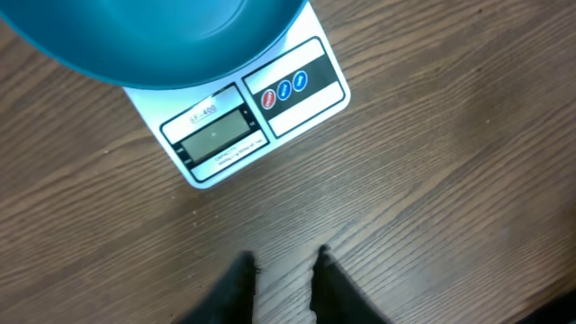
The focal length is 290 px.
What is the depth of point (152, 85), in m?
0.142
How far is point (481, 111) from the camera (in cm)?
27.5
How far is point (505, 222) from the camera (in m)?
0.300
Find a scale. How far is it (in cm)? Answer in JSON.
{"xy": [220, 121], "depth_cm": 22.7}
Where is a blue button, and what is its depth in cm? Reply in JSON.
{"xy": [301, 76], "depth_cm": 22.9}
